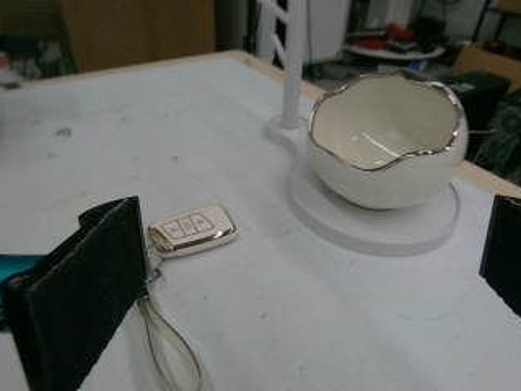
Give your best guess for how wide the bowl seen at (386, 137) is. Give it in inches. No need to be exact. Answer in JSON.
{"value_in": 5}
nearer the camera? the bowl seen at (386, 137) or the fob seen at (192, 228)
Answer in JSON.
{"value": "fob"}
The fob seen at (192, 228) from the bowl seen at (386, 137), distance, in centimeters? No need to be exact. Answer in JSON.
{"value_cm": 21}
